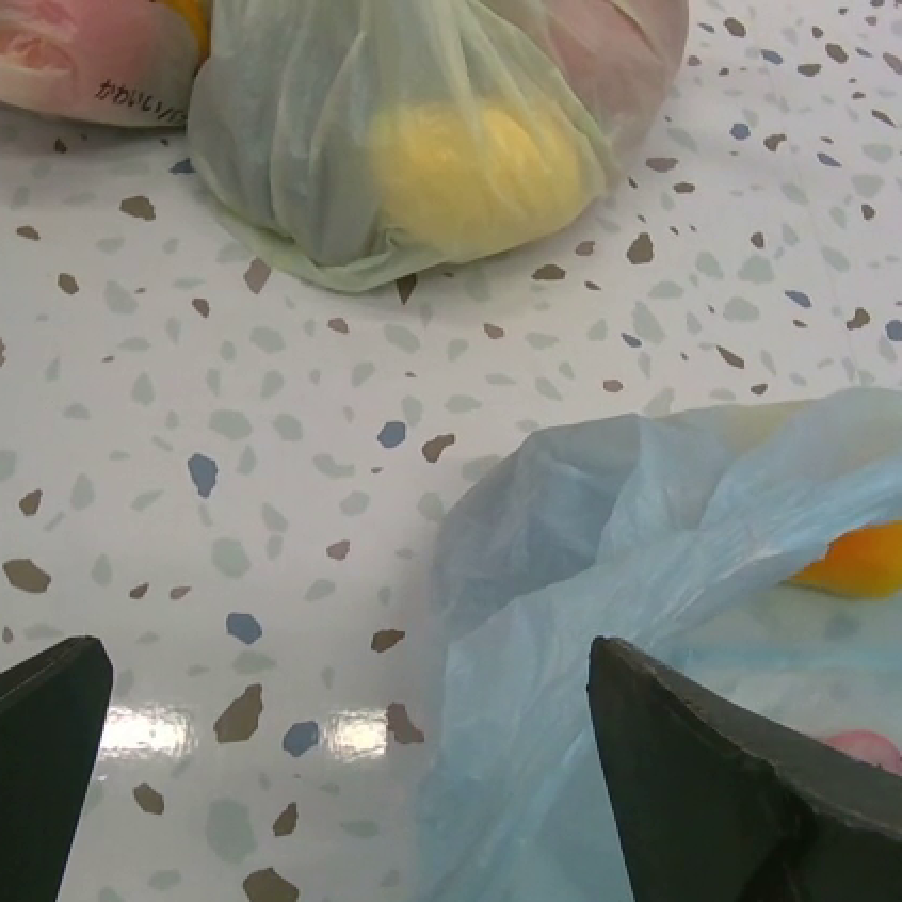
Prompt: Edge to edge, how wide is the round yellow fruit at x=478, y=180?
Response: 66mm

